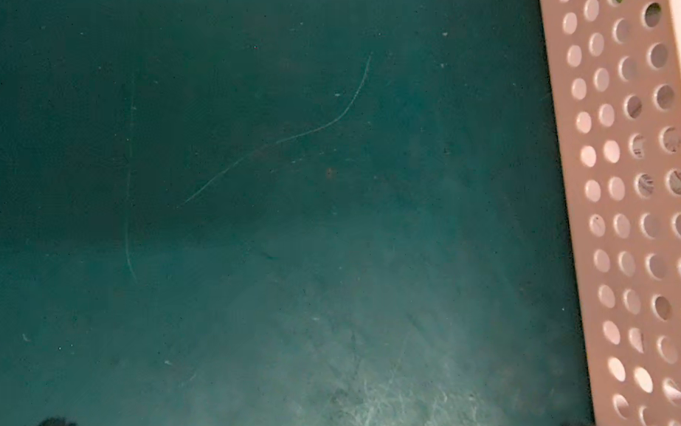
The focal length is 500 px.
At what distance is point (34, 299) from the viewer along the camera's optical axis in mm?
197

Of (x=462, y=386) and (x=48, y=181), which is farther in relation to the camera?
(x=462, y=386)

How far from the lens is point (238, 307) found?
214 millimetres

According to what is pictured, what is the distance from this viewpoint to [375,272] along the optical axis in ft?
0.745

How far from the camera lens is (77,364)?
7.85 inches

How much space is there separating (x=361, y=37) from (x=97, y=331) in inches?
6.54

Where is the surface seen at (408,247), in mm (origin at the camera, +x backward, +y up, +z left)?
(-231, -14, -31)

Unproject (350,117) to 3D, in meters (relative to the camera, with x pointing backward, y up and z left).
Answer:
(-0.227, 0.042, -0.004)

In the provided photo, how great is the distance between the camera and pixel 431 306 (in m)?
0.232

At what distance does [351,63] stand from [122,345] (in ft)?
0.497

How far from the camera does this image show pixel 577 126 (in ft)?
0.758

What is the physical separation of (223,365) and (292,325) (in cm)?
3.2

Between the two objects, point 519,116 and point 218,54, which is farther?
point 519,116

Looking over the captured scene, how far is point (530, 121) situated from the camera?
24.6cm

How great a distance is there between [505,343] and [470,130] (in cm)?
9.5

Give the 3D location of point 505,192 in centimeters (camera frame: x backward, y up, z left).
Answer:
(-24.2, 1.0, -7.9)

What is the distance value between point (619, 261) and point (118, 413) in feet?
0.701

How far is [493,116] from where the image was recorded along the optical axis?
24.2 cm

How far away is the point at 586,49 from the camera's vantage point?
0.217 metres

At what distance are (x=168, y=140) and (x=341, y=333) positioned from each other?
109 millimetres

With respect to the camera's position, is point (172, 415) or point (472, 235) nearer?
point (172, 415)
